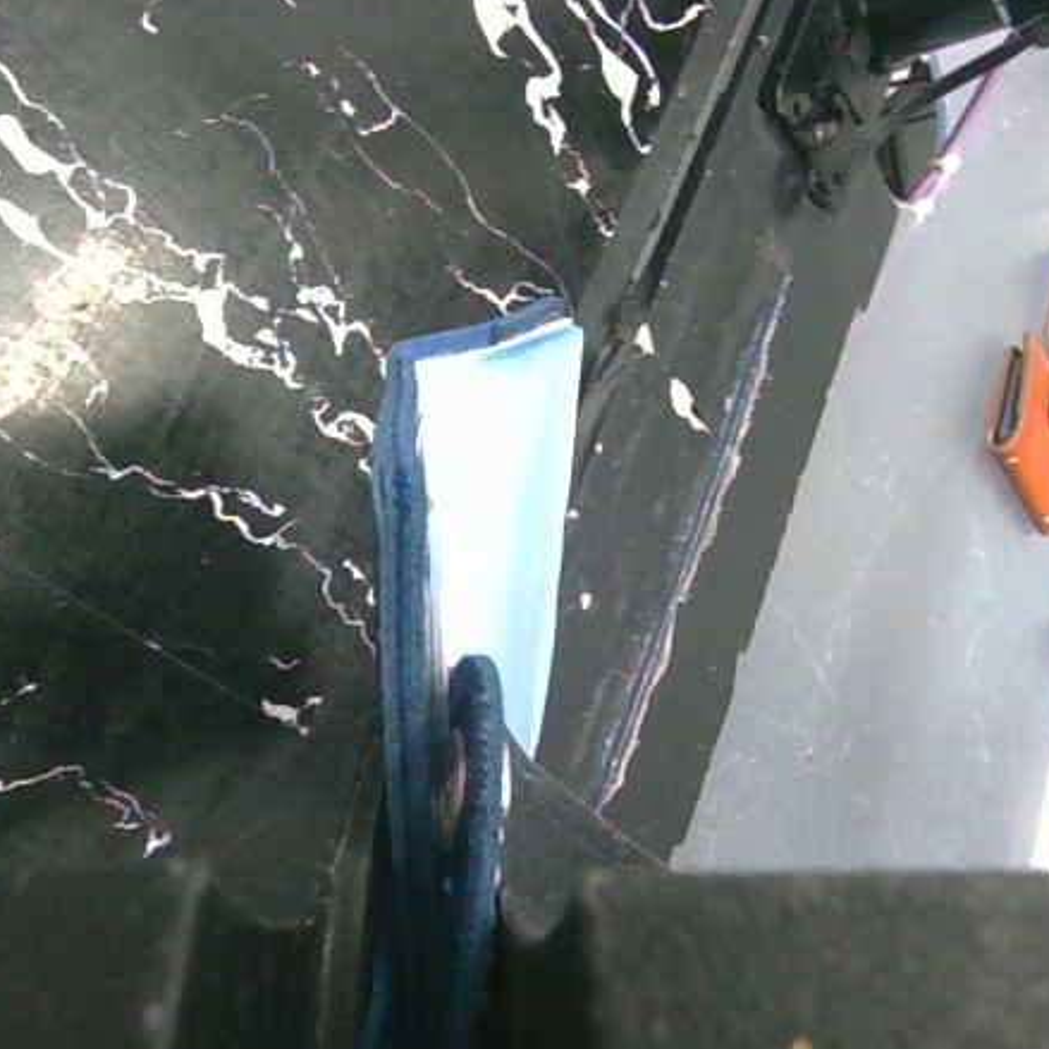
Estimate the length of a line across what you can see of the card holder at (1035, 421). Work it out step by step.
True size ~ 9.6 cm
Edge pixels: (1026, 510), (1044, 349)
Size in pixels = sqrt((1044 - 1026)**2 + (510 - 349)**2) = 162 px
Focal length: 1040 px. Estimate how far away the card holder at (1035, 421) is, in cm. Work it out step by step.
Distance = focal length * true size / size in pixels = 1040 * 9.6 / 162 = 61.6 cm
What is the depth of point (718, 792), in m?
0.409
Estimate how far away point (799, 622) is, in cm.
44.8
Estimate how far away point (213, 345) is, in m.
0.252
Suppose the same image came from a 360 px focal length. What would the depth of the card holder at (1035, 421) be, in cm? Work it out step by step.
Distance = focal length * true size / size in pixels = 360 * 9.6 / 162 = 21.3 cm
